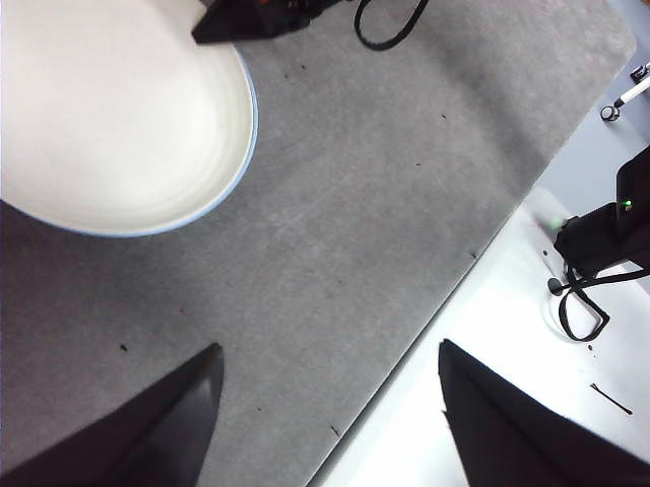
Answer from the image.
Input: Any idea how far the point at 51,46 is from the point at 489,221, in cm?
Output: About 40.0 centimeters.
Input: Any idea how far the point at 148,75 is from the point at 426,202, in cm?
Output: About 26.8 centimeters.
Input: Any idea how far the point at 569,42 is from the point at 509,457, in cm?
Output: About 75.0 centimeters.
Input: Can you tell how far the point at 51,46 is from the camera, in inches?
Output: About 11.3 inches.
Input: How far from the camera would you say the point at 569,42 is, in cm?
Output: About 67.6 centimeters.
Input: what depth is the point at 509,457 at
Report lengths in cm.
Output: About 8.2 centimeters.
